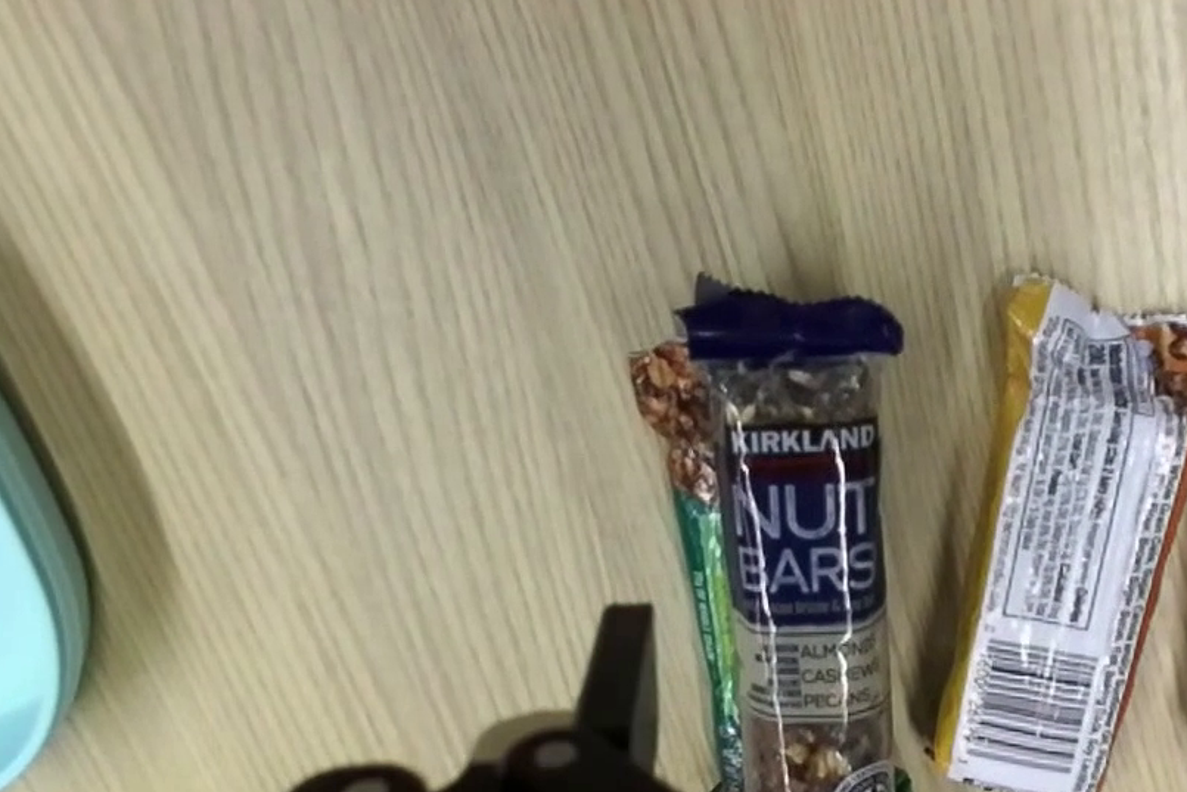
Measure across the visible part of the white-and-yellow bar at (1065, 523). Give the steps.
Actual size ~ 11.6 cm
Endpoints: (992, 787), (1123, 317)
Size in the image = sqrt((1123 - 992)**2 + (787 - 317)**2) = 488 px
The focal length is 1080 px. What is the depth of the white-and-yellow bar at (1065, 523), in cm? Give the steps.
Depth = focal length * actual size / size in the image = 1080 * 11.6 / 488 = 25.7 cm
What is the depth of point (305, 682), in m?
0.306
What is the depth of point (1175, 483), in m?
0.235
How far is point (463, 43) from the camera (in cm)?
24.4
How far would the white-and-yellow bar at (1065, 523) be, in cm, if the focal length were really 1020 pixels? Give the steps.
Depth = focal length * actual size / size in the image = 1020 * 11.6 / 488 = 24.2 cm
